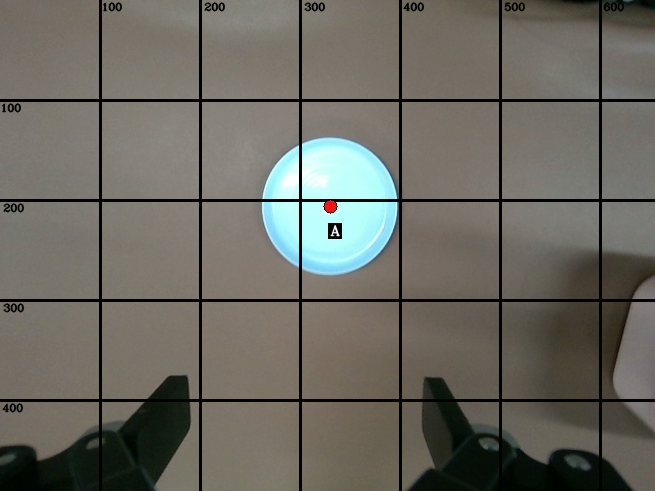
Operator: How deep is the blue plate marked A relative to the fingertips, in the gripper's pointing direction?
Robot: 40.0 centimeters
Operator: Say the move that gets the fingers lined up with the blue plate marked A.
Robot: Right by 0.8 centimeters, up by 8.9 centimeters
